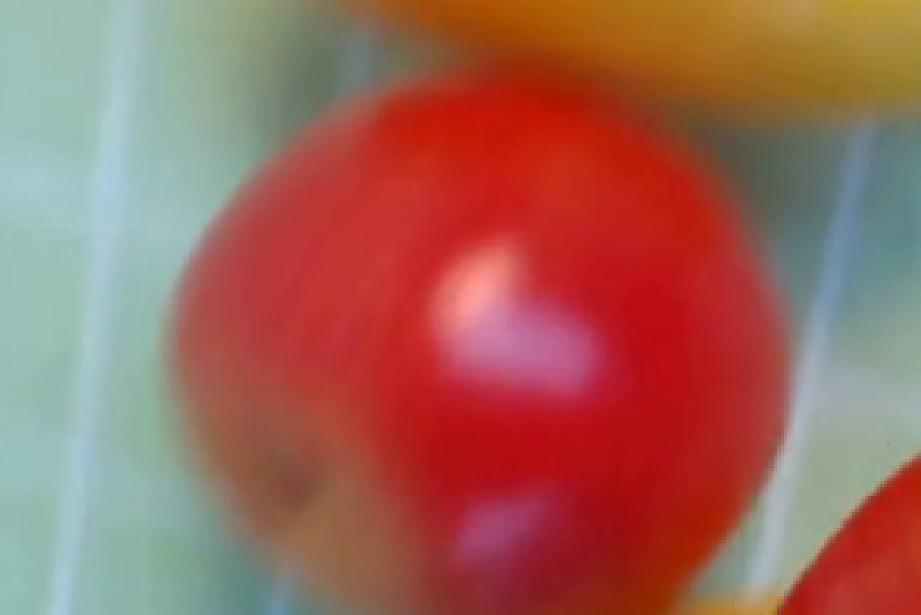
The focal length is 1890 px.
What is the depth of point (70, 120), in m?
0.307
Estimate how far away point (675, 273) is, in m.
0.231
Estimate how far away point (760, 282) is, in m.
0.244
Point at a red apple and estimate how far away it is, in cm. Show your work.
Position in the image: (479, 338)
Edge pixels: (281, 156), (694, 569)
Size in pixels = sqrt((694 - 281)**2 + (569 - 156)**2) = 584 px
Real size ~ 7.4 cm
Depth = focal length * real size / size in pixels = 1890 * 7.4 / 584 = 23.9 cm
